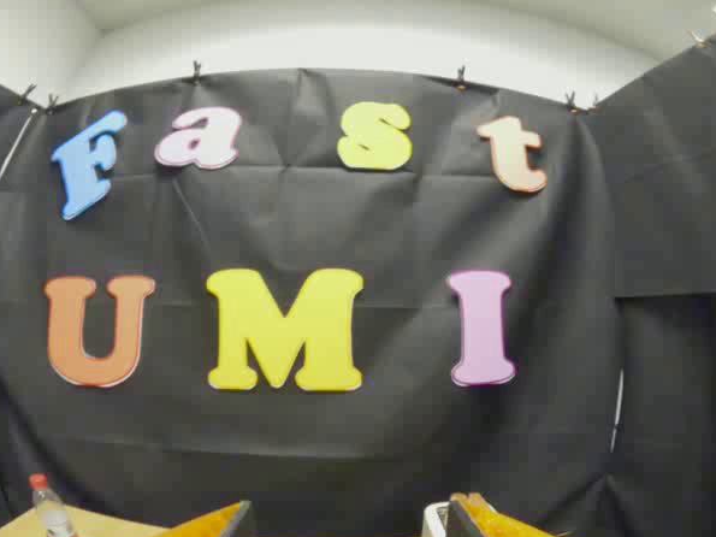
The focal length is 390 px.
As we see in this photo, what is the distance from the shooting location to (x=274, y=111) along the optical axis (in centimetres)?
100.3

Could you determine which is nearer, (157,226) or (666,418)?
(666,418)

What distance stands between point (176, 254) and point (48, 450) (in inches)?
28.22

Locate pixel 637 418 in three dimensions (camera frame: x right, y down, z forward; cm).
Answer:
(71.1, 39.4, 71.6)

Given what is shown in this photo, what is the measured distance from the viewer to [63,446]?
2.231ft

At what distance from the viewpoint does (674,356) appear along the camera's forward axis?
0.657m

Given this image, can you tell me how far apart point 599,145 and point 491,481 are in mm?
1165

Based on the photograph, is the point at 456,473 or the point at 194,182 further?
the point at 194,182

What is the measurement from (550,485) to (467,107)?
4.153 ft

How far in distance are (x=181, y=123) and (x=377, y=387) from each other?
98.9 centimetres

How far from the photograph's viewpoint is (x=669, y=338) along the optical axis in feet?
2.247

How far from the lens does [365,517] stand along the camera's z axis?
0.733 metres

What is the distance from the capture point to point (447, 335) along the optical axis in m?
0.878

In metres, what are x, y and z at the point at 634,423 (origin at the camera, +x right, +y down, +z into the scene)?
(0.709, 0.411, 0.719)

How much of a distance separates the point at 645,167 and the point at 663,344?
53.6cm

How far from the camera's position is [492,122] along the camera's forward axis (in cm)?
105.2

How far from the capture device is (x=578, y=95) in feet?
3.610

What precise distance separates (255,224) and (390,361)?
19.17 inches

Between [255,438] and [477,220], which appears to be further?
[477,220]

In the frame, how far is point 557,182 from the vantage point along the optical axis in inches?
38.81

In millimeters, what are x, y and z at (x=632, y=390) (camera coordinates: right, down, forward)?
(711, 323, 765)
